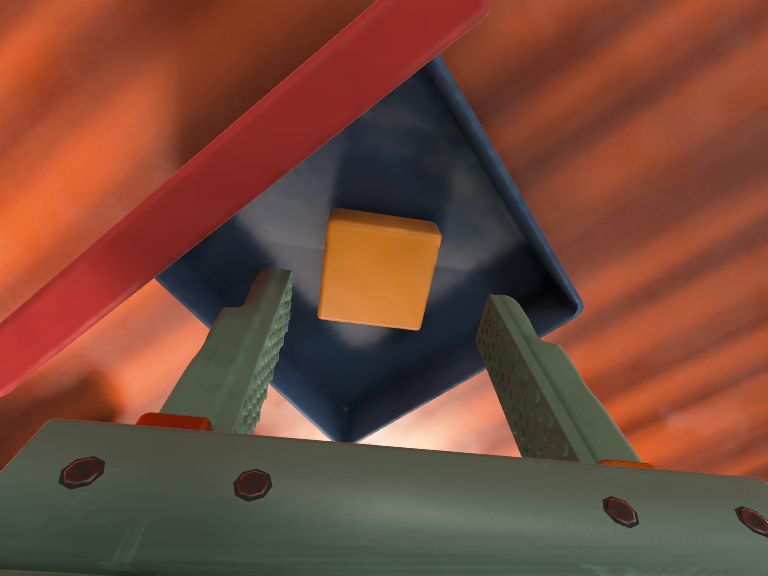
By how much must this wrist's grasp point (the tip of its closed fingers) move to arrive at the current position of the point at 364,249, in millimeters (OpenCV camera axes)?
(-9, -22, 17)

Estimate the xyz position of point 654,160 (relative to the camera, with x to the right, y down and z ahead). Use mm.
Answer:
(122, -57, 195)

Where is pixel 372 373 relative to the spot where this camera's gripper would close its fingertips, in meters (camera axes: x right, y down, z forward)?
(-0.007, 0.037, 0.067)

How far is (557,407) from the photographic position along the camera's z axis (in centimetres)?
10.0

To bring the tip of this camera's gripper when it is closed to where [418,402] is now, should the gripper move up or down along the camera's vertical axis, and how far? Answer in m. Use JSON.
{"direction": "down", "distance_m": 0.046}

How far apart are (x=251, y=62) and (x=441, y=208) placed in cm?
9.5

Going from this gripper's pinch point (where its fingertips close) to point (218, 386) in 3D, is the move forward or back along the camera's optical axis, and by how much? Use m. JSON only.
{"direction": "back", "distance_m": 0.064}

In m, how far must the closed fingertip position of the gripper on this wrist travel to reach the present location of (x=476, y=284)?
0.063

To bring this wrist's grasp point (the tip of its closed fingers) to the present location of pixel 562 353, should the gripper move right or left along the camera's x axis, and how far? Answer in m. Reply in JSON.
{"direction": "right", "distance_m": 0.049}

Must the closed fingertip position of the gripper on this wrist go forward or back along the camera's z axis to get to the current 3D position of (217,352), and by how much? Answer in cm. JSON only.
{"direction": "back", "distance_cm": 5.4}

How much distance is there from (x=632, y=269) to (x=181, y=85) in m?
0.224

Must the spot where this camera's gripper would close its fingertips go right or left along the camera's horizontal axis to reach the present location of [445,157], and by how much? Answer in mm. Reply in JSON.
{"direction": "right", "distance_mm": 23}

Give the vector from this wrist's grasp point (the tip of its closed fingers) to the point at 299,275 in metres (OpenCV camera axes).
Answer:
(-0.039, -0.012, 0.041)

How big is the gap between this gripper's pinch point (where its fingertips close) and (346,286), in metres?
0.030

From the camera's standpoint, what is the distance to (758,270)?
0.729 ft

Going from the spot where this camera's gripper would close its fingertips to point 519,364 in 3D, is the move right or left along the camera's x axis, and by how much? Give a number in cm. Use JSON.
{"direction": "right", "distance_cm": 3.6}

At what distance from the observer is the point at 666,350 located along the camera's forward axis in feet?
0.796

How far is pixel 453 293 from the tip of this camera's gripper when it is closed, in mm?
58

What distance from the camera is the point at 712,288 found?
22.6cm

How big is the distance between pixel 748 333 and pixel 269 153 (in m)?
0.281
